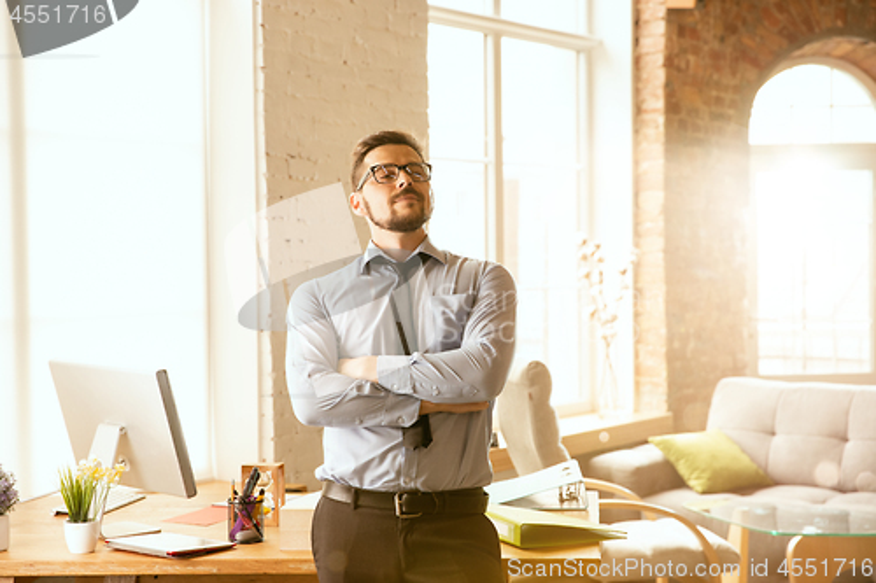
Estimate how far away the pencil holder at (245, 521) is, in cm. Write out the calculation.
Edge pixels: (248, 500), (248, 543)
True size across the view ≈ 11.1 cm
Size in pixels = 543 - 500 = 43 px
Focal length ≈ 850 px
Depth = focal length * true size / size in pixels = 850 * 11.1 / 43 = 219.4 cm
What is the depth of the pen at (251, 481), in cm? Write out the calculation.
Edge pixels: (258, 467), (244, 499)
True size across the view ≈ 8.9 cm
Size in pixels = sqrt((258 - 244)^2 + (499 - 467)^2) = 35 px
Depth = focal length * true size / size in pixels = 850 * 8.9 / 35 = 216.1 cm
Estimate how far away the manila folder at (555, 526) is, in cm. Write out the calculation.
Edge pixels: (486, 514), (625, 537)
True size across the view ≈ 33.6 cm
Size in pixels = sqrt((625 - 486)^2 + (537 - 514)^2) = 141 px
Depth = focal length * true size / size in pixels = 850 * 33.6 / 141 = 202.6 cm
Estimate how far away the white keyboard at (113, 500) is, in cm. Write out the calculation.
Edge pixels: (58, 514), (135, 488)
True size across the view ≈ 25.0 cm
Size in pixels = sqrt((135 - 58)^2 + (514 - 488)^2) = 81 px
Depth = focal length * true size / size in pixels = 850 * 25.0 / 81 = 262.3 cm
